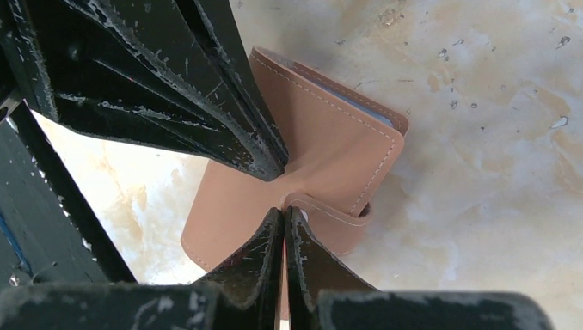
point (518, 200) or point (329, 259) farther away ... point (518, 200)
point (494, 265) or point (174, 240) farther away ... point (174, 240)
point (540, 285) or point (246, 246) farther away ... point (540, 285)
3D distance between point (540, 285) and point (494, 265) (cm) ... 2.0
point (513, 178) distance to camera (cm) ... 15.2
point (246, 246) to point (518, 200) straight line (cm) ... 12.0
